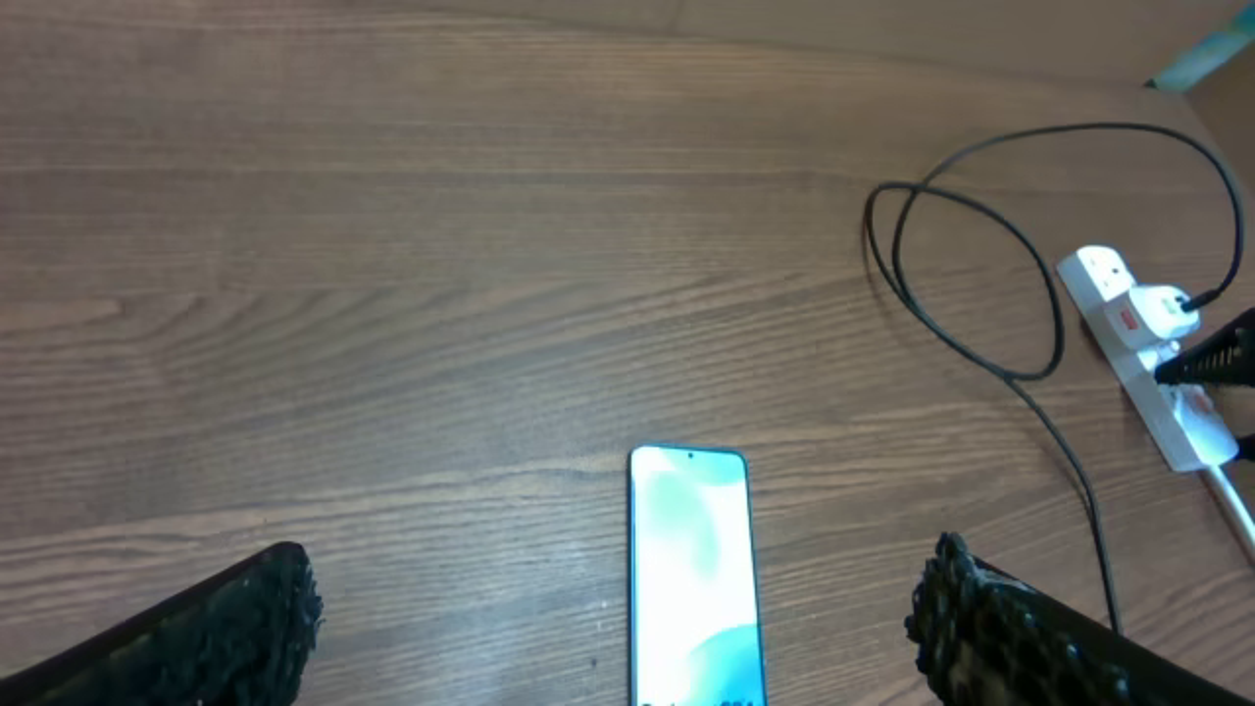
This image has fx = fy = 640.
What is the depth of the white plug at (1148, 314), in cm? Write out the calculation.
True span ≈ 6.2 cm
Edges: (1115, 329), (1187, 298)
Span in pixels = √((1187 - 1115)² + (329 - 298)²) = 78 px
Distance from the camera = focal length × true span / span in pixels = 640 × 6.2 / 78 = 50.9 cm
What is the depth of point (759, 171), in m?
0.53
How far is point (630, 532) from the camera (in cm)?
36.5
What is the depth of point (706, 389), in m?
0.43
